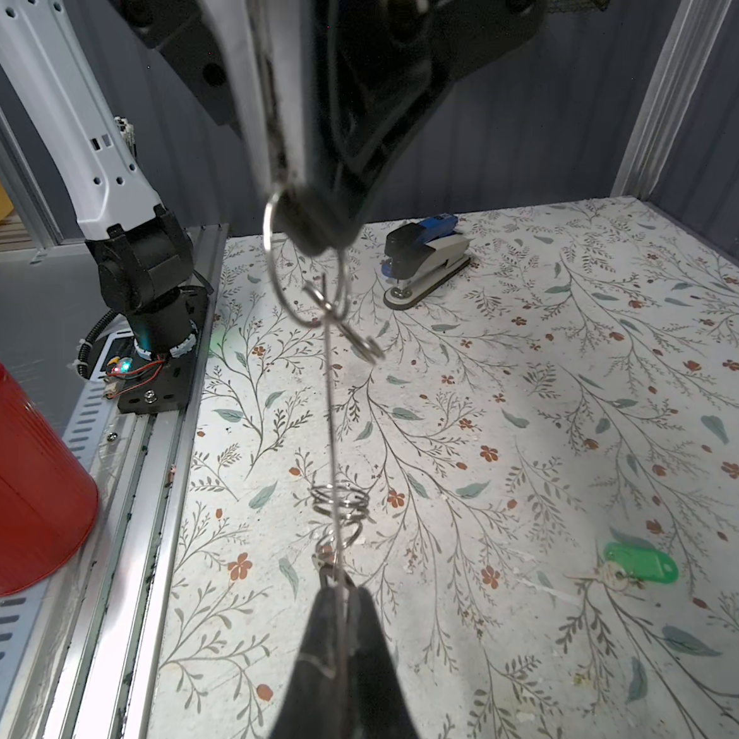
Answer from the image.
**fingertips past the green-tagged key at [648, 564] after moving the gripper 0.36 m forward?**
Yes.

**To keep away from the green-tagged key, should the gripper head left or head right?**
Left.

